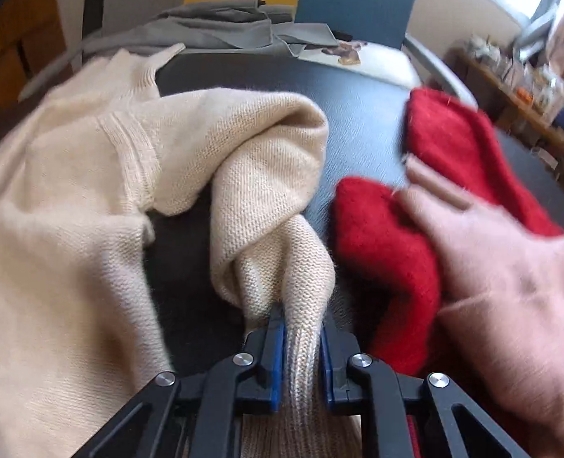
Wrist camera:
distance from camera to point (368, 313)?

That's 14 cm.

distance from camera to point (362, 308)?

That's 14 cm.

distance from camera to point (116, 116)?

That's 17 cm.

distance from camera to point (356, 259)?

That's 13 cm.

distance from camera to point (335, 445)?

That's 7 cm.

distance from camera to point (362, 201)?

That's 16 cm.

